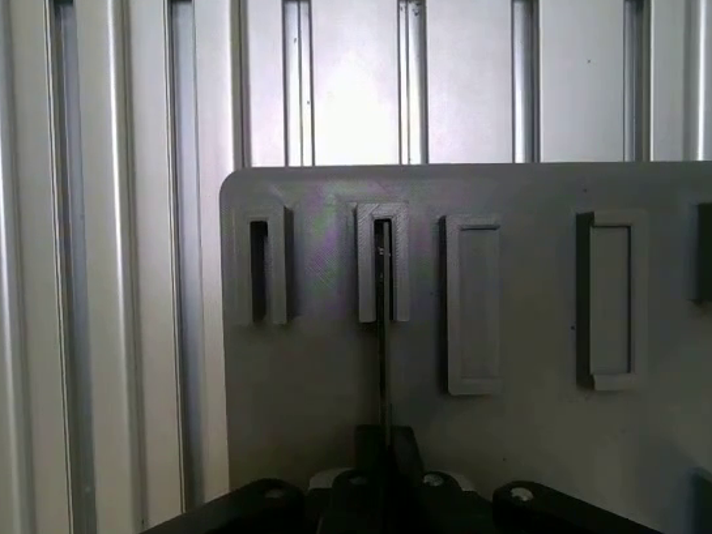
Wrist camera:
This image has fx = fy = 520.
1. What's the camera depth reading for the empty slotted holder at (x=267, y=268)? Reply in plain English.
The distance from the camera to the empty slotted holder at (x=267, y=268) comes out to 15.7cm.
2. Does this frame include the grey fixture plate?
yes
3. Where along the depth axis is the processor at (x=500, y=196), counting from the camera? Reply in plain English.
I'd need a view that shows the processor, and this one doesn't.
